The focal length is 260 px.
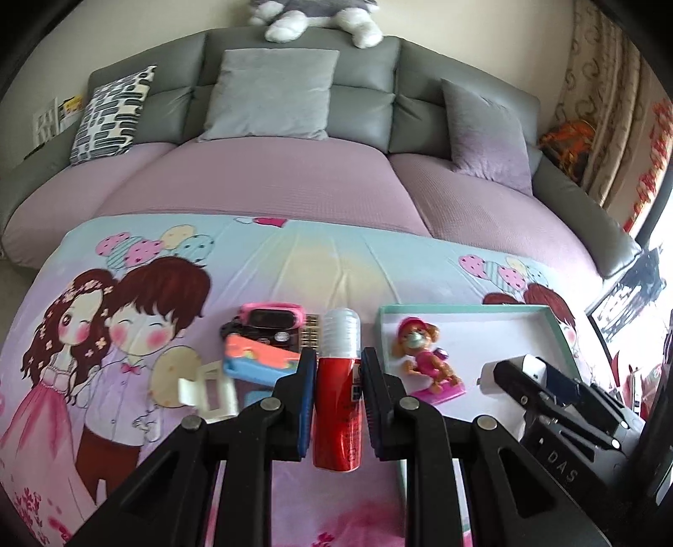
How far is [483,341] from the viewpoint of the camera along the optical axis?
0.279 metres

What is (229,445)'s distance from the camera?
0.065 m

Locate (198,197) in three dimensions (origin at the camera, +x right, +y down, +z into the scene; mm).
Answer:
(-262, -176, 422)

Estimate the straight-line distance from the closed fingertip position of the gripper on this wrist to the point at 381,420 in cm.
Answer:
5.8

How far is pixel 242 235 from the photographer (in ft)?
1.143

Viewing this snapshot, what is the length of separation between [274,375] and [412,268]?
0.239 meters

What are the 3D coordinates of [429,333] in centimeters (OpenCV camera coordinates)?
(9.3, 4.3, 23.9)

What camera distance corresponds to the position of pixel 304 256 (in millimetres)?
335

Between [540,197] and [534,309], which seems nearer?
[534,309]

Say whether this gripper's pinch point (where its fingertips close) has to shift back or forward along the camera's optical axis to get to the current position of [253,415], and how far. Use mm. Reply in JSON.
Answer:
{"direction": "back", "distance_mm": 56}

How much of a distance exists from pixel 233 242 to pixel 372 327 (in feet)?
0.719

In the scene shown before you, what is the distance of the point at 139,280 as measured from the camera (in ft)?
0.858

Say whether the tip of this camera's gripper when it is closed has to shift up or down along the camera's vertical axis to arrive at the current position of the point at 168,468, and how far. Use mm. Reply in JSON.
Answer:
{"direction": "down", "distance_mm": 17}

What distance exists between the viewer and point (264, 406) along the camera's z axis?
0.259 feet

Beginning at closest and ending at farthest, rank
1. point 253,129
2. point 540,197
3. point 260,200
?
point 260,200, point 253,129, point 540,197

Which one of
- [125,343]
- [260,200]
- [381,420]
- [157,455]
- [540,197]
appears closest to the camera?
[157,455]

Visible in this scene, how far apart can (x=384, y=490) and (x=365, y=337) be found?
0.512 ft

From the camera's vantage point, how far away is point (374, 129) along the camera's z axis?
0.795 meters

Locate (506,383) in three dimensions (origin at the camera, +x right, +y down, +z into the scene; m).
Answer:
(0.115, 0.063, 0.138)

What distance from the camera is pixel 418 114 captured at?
75.7cm

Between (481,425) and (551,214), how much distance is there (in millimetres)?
1055

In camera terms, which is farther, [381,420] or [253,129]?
[253,129]

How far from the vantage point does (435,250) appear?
1.287ft

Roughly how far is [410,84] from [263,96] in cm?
57.5

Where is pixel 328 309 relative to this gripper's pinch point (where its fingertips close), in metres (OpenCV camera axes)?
(-0.007, -0.014, 0.153)

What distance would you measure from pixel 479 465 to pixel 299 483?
0.169m

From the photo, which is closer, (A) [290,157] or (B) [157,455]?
(B) [157,455]
